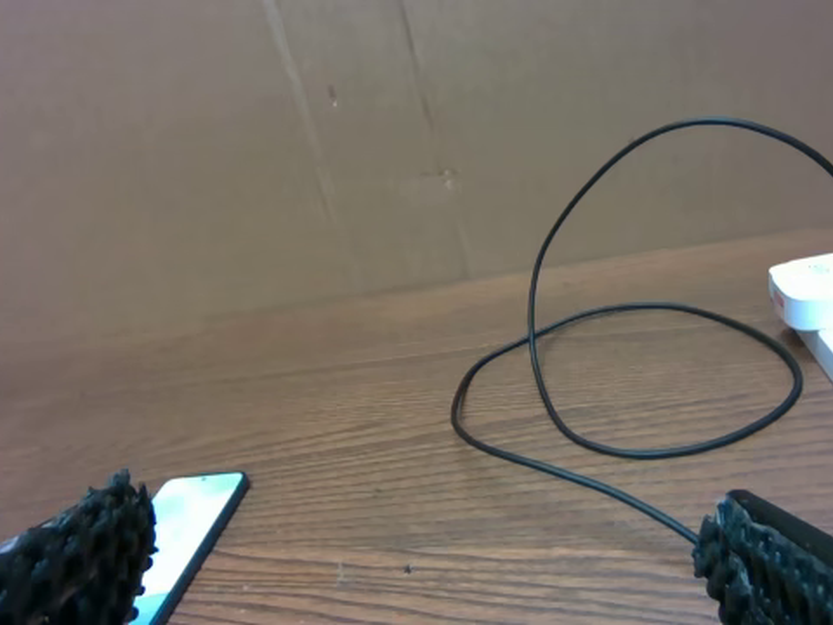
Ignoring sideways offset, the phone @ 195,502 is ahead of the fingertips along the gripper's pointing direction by 0.24 m.
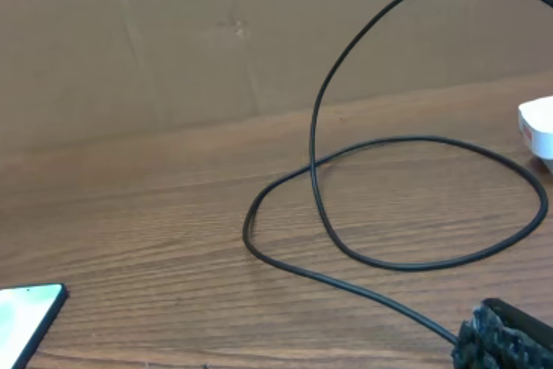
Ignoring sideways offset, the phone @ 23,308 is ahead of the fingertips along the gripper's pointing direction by 0.24 m.
